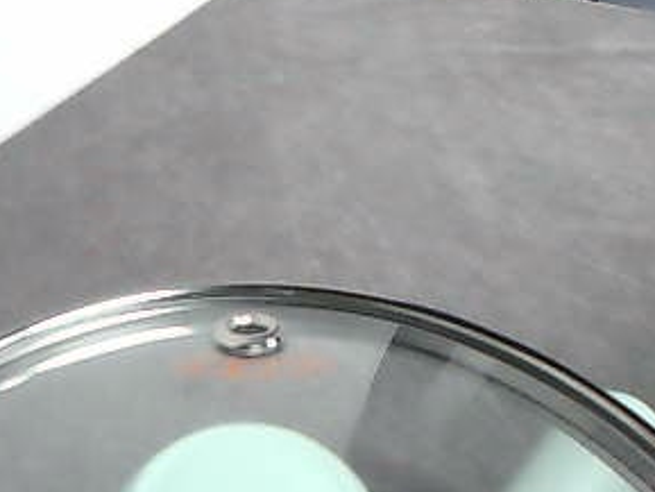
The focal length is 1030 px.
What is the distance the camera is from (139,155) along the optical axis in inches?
24.94

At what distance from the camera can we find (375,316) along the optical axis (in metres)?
0.195

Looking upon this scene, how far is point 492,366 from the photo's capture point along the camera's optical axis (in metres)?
0.189

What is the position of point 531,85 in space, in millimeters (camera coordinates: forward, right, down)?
(692, 132, -105)

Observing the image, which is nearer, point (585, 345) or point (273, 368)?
point (273, 368)

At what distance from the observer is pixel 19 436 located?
176 millimetres

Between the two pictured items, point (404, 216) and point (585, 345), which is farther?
point (404, 216)

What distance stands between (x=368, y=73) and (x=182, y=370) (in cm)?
54.6

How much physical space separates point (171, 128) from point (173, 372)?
1.601ft

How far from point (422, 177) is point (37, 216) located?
0.225m

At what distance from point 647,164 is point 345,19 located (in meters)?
0.266

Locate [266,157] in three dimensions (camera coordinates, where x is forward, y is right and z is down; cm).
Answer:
(63.0, -3.7, -5.4)

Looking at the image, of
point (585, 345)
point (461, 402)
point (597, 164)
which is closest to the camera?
point (461, 402)

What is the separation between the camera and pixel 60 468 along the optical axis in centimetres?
17.4

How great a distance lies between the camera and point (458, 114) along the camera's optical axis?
2.182ft

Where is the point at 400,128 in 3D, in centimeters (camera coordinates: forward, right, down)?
(65.4, 4.5, -7.4)

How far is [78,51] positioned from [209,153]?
137mm

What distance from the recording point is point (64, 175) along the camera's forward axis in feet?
2.020

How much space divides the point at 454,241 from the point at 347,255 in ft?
0.191

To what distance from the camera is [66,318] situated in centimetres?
18.6

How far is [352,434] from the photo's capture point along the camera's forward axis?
0.181 meters

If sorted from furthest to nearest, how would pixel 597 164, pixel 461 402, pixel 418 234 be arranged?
pixel 597 164 → pixel 418 234 → pixel 461 402
